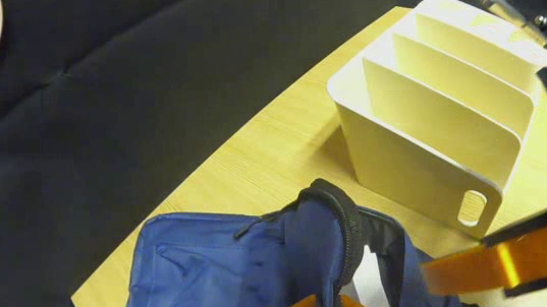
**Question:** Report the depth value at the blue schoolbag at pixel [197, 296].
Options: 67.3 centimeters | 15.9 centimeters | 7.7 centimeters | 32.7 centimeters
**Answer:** 32.7 centimeters

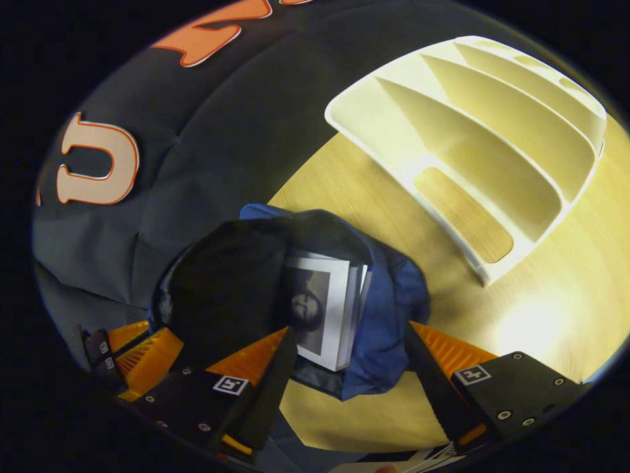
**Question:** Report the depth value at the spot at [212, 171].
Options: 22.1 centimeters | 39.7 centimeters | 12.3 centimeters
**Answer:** 39.7 centimeters

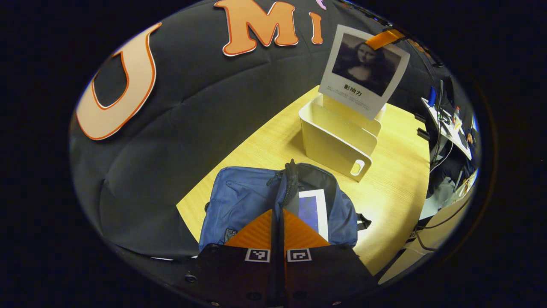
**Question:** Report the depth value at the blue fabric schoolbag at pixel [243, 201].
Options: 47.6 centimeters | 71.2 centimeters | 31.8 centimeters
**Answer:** 31.8 centimeters

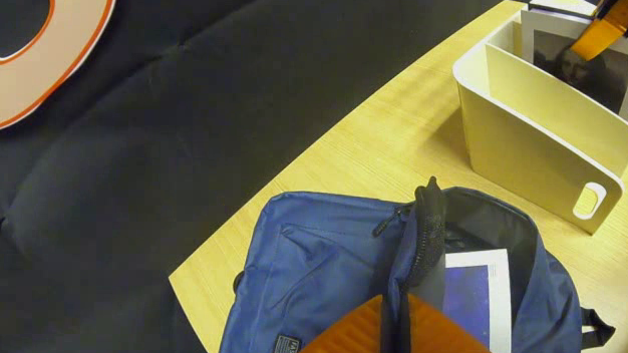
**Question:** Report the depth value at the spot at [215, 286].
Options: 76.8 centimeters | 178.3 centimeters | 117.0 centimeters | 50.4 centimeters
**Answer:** 50.4 centimeters

